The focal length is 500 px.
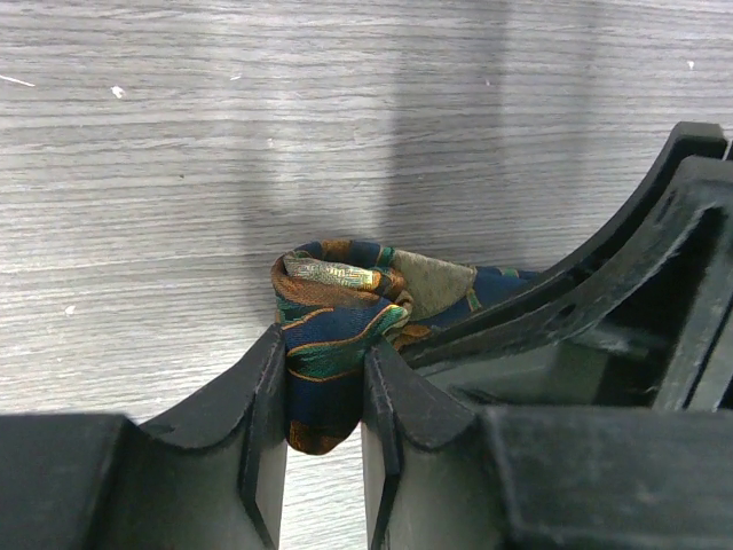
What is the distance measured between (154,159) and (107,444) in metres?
0.139

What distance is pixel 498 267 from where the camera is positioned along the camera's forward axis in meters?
0.212

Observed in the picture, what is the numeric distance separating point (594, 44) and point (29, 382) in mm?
243

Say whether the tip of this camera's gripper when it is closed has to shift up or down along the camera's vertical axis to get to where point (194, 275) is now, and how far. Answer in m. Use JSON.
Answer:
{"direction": "up", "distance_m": 0.019}

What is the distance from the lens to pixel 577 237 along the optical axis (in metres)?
0.221

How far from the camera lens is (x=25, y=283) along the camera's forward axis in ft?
0.498

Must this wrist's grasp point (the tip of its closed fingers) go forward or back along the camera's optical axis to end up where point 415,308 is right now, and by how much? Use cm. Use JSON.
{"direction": "forward", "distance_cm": 3.8}

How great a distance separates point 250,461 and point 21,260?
121 millimetres

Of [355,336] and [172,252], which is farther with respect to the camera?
[172,252]

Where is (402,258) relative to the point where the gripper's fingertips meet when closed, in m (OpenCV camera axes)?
(0.026, -0.025, 0.036)

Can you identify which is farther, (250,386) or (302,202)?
(302,202)

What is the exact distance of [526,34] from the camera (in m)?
0.187

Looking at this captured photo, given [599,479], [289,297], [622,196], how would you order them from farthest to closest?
[622,196], [289,297], [599,479]

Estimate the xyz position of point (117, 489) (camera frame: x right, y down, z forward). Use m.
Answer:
(-0.020, 0.017, 0.037)

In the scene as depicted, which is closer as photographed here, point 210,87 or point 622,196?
point 210,87

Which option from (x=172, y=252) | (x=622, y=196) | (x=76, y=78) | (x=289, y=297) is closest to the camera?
(x=289, y=297)

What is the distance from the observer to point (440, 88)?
18.1cm

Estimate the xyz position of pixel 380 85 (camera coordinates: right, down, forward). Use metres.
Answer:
(0.005, -0.066, 0.174)

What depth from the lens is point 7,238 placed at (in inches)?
5.76

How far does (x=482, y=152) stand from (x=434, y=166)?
2.1 centimetres

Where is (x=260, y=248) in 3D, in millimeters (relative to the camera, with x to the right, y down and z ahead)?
(-38, -10, 175)

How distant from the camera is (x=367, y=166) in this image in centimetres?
18.0

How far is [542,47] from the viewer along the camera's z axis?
191 millimetres

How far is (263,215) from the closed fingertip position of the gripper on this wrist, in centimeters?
5.1

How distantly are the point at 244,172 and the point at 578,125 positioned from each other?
0.136m

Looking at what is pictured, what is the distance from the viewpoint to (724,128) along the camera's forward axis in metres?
0.232

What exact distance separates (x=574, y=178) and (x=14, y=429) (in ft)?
0.714
